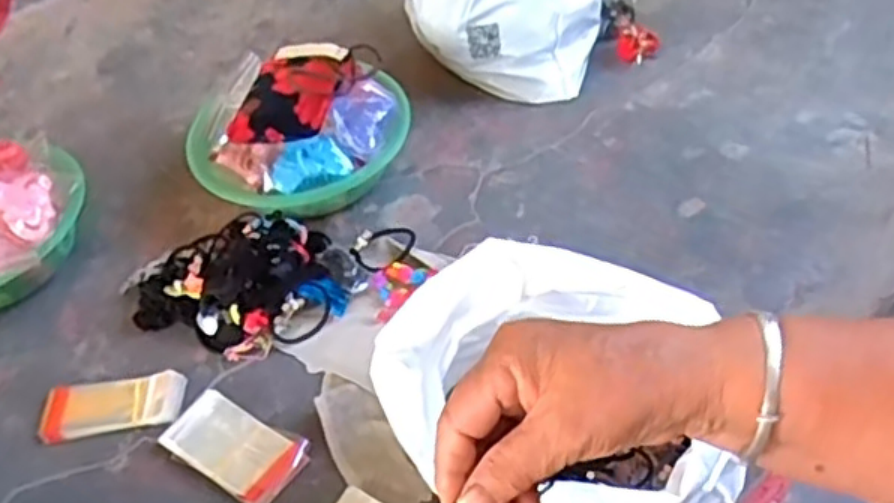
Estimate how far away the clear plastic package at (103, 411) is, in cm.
78.8
